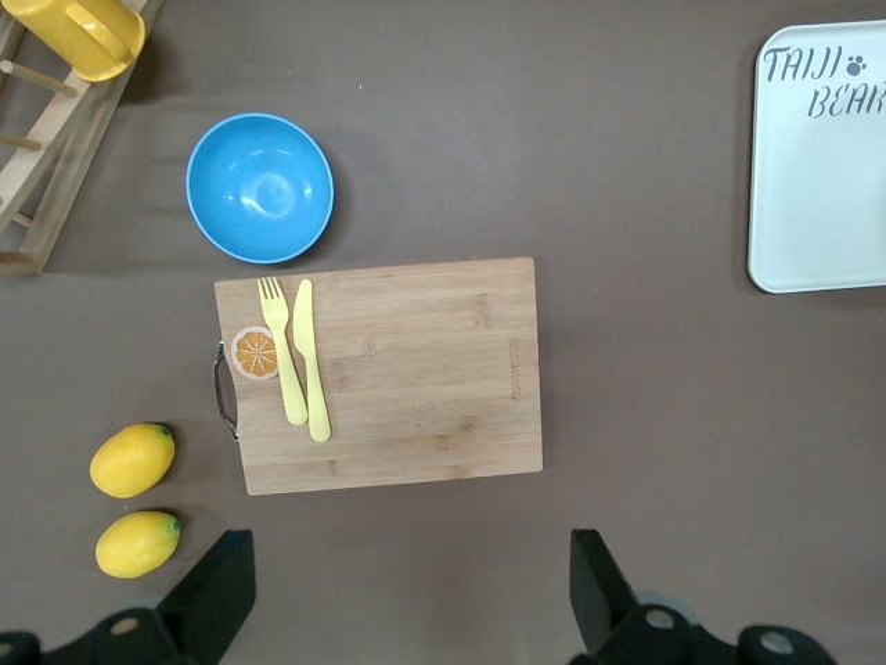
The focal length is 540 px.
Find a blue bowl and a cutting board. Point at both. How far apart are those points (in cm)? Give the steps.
Blue bowl: at (259, 176), depth ≈ 53.2 cm
Cutting board: at (429, 347), depth ≈ 56.7 cm
Difference in the image plane ≈ 23.9 cm
Depth difference = 56.7 − 53.2 = 3.5 cm
Straight-line distance = √(difference in the image plane² + depth difference²) = √(23.9² + 3.5²) = 24.2 cm
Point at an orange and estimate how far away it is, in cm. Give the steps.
Pixel: (254, 347)
Opposite edges: (251, 326), (256, 378)
Size in pixels = √((256 − 251)² + (378 − 326)²) = 52 px
Actual size ≈ 5.5 cm
Depth = focal length × actual size / size in pixels = 540 × 5.5 / 52 = 57.1 cm
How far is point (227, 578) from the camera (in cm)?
13.3
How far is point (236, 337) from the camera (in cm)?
55.6
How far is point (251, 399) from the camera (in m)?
0.571
